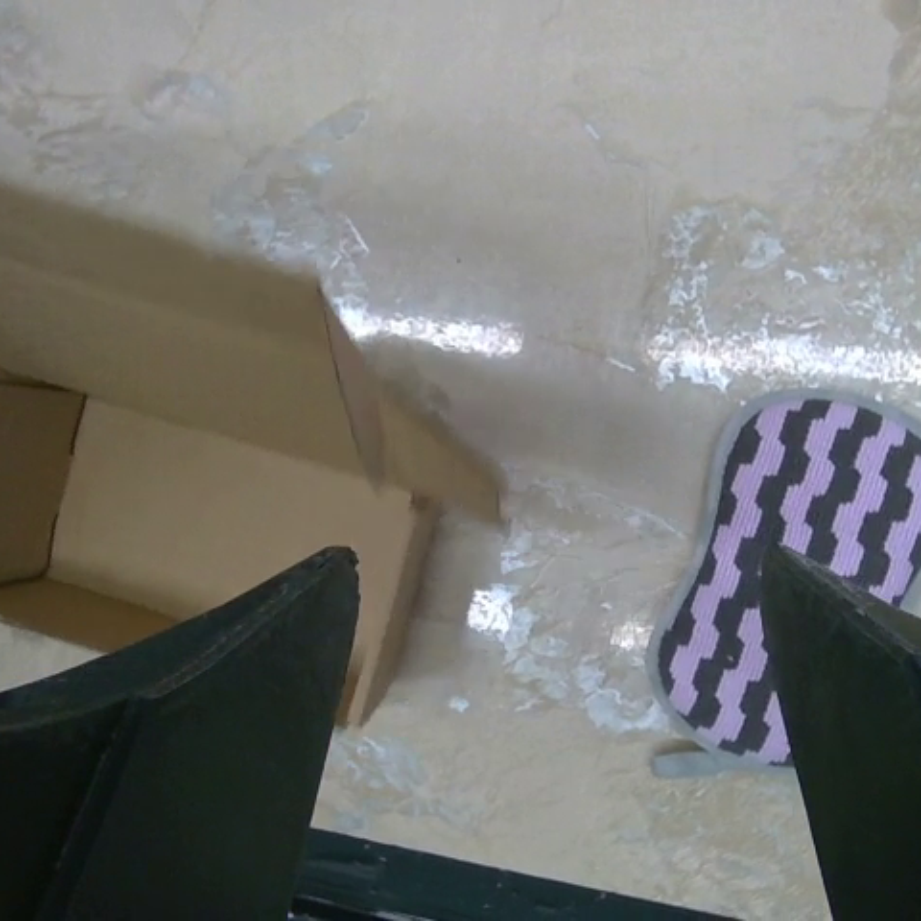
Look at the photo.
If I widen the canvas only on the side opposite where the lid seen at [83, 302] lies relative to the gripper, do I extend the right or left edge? Right
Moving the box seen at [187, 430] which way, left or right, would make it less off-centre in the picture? Right
